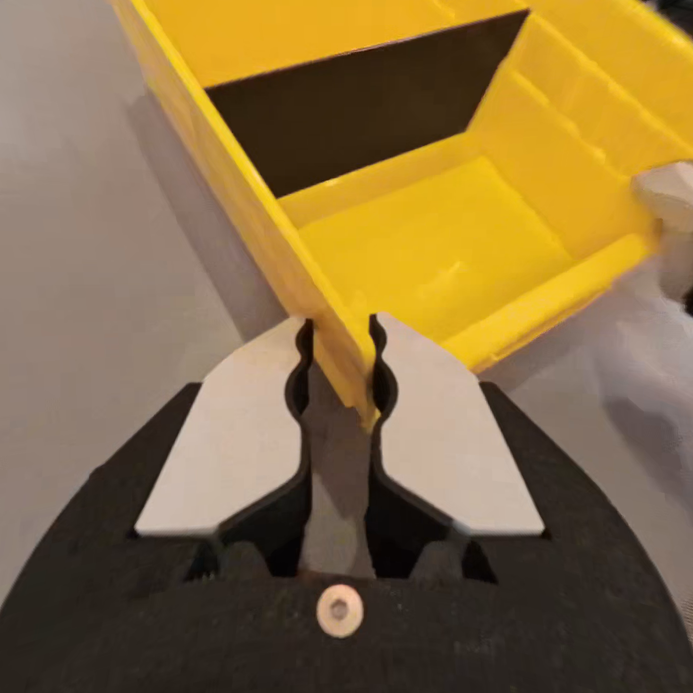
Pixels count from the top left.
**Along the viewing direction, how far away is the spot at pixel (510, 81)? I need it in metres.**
0.242 metres

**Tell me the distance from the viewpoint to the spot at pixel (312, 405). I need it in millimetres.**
198 millimetres

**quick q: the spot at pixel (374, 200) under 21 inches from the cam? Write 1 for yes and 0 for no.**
1

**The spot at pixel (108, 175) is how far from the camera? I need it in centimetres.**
23.4 centimetres

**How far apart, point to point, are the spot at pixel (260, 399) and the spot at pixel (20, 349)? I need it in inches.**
6.8 inches

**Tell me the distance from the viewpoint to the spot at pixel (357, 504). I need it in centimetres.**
18.3 centimetres

